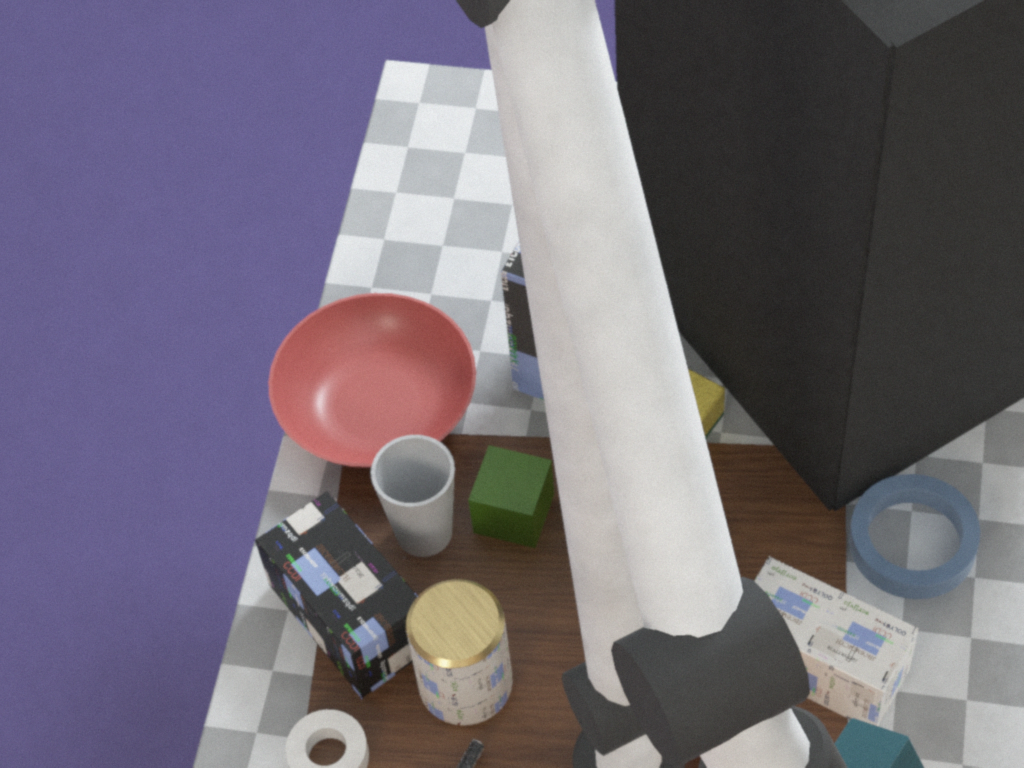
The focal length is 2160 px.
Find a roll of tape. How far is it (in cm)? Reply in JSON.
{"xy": [923, 495], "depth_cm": 176.6}
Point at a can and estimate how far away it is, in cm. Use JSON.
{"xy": [460, 651], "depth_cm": 160.4}
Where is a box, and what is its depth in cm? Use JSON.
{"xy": [842, 643], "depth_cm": 163.0}
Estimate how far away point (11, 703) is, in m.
2.52
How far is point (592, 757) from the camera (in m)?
1.63
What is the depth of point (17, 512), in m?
2.67
